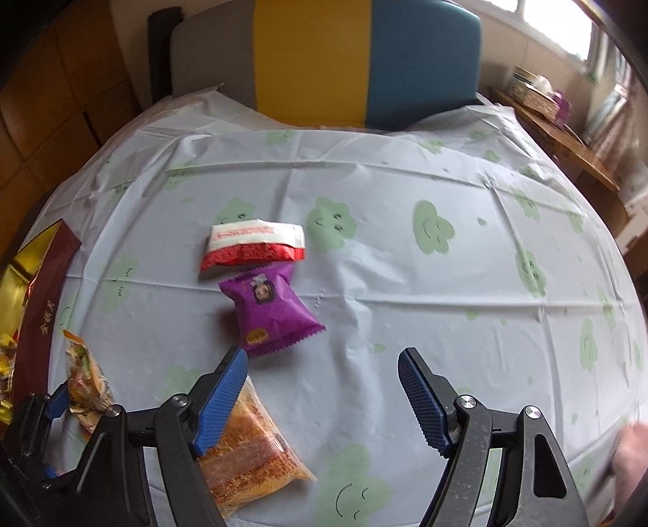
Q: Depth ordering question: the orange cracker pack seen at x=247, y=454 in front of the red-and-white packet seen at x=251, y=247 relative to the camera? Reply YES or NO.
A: YES.
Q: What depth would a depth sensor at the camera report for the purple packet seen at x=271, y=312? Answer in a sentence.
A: In this image, the depth of the purple packet seen at x=271, y=312 is roughly 14.9 centimeters.
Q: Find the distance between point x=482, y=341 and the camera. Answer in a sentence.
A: The camera sees point x=482, y=341 at a depth of 16.5 centimeters.
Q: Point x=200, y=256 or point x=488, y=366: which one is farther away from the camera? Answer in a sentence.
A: Of the two, point x=200, y=256 and point x=488, y=366, the farther is point x=200, y=256.
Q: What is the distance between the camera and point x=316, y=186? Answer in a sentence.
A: From where the picture was taken, point x=316, y=186 is about 24.5 centimeters away.
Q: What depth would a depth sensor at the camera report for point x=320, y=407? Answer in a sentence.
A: In camera coordinates, point x=320, y=407 has a depth of 14.6 centimeters.
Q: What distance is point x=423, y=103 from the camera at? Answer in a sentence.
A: Point x=423, y=103 sits 59.8 centimeters from the camera.
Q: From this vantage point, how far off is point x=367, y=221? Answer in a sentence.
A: Point x=367, y=221 has a depth from the camera of 22.2 centimeters.
